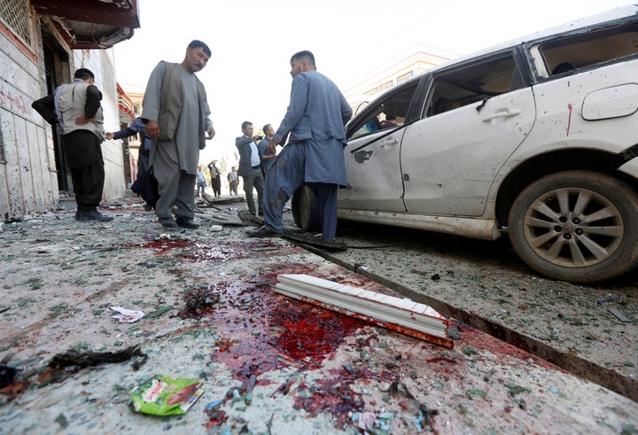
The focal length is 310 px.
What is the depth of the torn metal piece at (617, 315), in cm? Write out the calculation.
Edge pixels: (608, 306), (629, 322)
Real size ≈ 13.3 cm
Size in the image = √((629 − 608)² + (322 − 306)²) = 26 px
Depth = focal length × real size ÷ size in the image = 310 × 13.3 ÷ 26 = 158.6 cm
